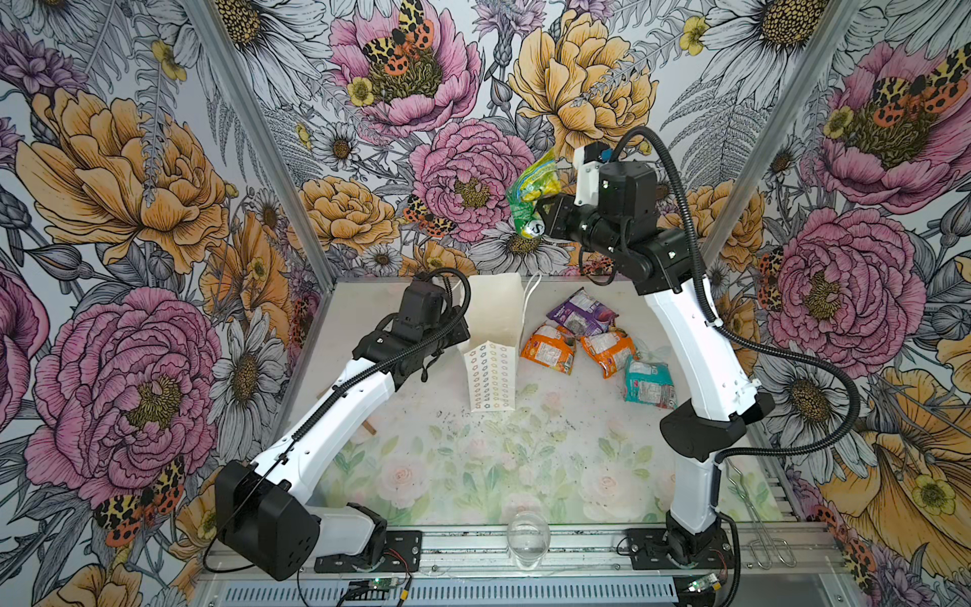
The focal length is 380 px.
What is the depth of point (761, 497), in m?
0.825
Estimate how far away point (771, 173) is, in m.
0.937
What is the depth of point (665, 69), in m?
0.822
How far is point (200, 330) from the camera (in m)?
0.733
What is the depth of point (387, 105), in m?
0.874
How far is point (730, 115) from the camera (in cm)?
89.2
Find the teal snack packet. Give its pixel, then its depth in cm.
(643, 383), 95.0 cm
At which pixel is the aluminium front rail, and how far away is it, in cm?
(756, 547), 77.2 cm
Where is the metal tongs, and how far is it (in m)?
(760, 550), 0.764 m
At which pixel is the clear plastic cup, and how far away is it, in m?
(529, 534), 0.786 m
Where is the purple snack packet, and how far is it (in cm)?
(582, 314), 105.4 cm
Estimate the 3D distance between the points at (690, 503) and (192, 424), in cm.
88.8
